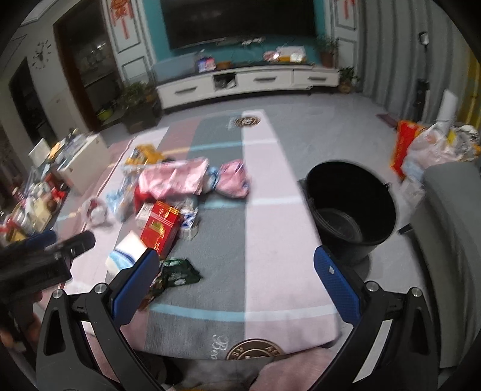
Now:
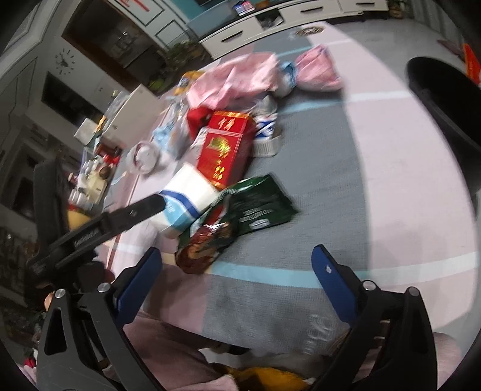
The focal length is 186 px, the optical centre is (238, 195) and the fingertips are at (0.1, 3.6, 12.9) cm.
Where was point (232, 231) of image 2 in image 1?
[163, 285]
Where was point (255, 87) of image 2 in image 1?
[187, 189]
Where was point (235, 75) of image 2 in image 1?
[175, 177]
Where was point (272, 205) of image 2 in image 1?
[187, 273]
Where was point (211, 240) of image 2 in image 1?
[150, 289]
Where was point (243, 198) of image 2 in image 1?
[171, 267]
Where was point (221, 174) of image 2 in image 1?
[157, 247]
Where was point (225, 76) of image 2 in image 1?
[168, 173]
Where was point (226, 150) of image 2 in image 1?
[161, 233]
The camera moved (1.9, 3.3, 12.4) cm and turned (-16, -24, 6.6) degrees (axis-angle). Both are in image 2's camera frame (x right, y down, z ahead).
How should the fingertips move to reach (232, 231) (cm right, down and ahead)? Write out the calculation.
Same point in image 1: (163, 285)
Lens distortion: too large to triangulate
Depth by eye ≈ 18.2 cm
Right of the camera = (x - centre x) * depth / focal length = (232 - 238) * 18.2 / 186 = -0.6 cm
Down from the camera = (y - centre y) * depth / focal length = (231 - 195) * 18.2 / 186 = 3.5 cm
From the fingertips = (right, down, depth) - fingertips = (-0.6, 3.5, 18.2) - (0.1, 3.6, 12.9) = (-0.7, -0.1, 5.3) cm
Would closing now pinch that exact spot? no
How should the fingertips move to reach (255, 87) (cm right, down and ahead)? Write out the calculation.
Same point in image 1: (187, 189)
Lens distortion: too large to triangulate
Depth by eye ≈ 20.4 cm
Right of the camera ≈ 2.2 cm
Down from the camera ≈ -13.6 cm
From the fingertips = (right, down, depth) - fingertips = (2.2, -13.6, 20.4) - (0.1, 3.6, 12.9) = (2.1, -17.2, 7.5) cm
Would closing now pinch that exact spot? no
